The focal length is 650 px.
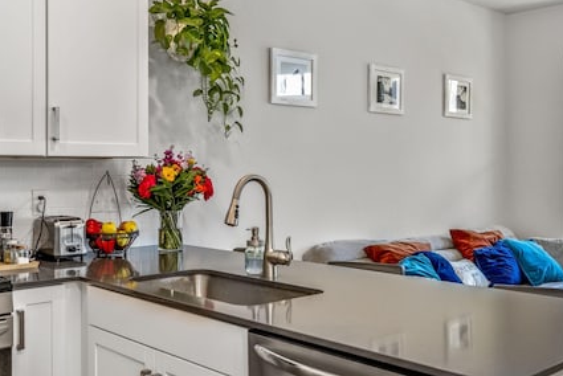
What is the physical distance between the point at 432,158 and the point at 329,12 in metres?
1.55

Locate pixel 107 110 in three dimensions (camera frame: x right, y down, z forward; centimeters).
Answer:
(-78, -35, 288)

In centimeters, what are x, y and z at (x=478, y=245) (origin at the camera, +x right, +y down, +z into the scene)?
(151, 45, 512)

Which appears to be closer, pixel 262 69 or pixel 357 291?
pixel 357 291

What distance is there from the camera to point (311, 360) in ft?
5.04

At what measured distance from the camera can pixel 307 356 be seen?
1.55 metres

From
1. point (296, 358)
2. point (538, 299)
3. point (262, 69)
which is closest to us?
point (296, 358)

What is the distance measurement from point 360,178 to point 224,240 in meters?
1.31

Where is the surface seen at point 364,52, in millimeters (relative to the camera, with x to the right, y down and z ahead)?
(577, -946, 4654)

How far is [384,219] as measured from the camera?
15.9 feet

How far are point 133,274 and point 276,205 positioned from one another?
5.45ft

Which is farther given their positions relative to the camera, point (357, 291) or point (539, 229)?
point (539, 229)

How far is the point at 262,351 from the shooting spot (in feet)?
5.46

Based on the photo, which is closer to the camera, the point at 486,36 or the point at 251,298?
the point at 251,298

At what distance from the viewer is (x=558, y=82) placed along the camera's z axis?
230 inches

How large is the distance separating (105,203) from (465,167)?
3.42 m

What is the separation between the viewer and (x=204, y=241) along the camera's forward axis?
12.0 feet

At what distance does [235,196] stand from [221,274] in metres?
0.36

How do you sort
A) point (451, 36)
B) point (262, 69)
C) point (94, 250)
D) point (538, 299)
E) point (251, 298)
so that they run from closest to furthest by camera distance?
point (538, 299) → point (251, 298) → point (94, 250) → point (262, 69) → point (451, 36)

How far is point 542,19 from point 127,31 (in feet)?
14.0

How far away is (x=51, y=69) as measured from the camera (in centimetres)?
269

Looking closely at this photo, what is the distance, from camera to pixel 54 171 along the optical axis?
3026 millimetres

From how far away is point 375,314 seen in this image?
1764 mm
